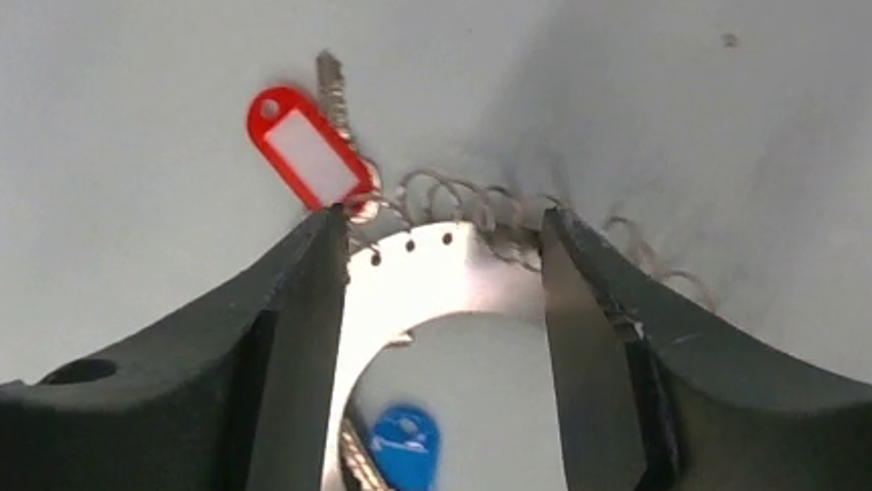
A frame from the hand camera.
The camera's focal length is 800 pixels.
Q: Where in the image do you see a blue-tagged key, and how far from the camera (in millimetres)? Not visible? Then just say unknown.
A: (400, 453), 243 millimetres
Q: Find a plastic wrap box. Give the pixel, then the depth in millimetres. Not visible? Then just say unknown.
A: unknown
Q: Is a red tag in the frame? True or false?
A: true
